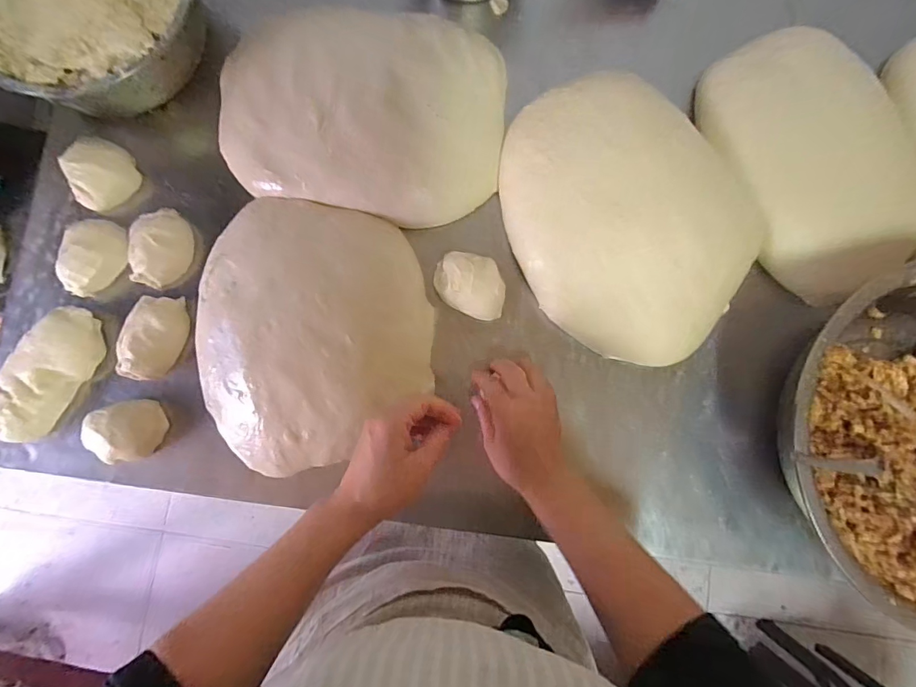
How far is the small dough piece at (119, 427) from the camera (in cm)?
46.7
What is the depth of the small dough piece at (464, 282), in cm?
50.1
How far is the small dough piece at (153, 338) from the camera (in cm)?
47.7
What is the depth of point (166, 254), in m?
0.474
